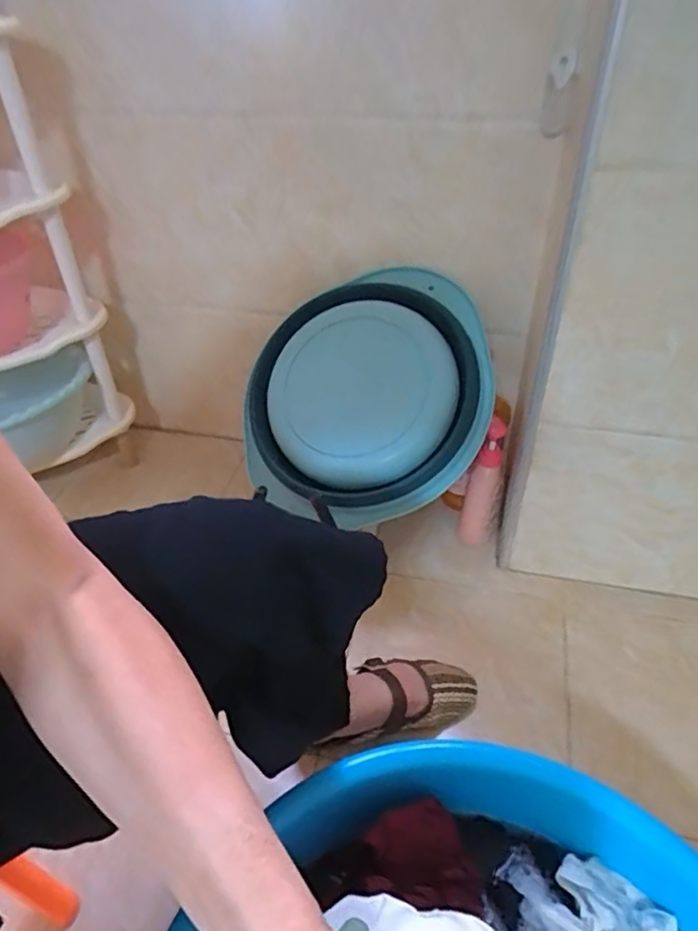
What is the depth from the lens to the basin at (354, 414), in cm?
88.2
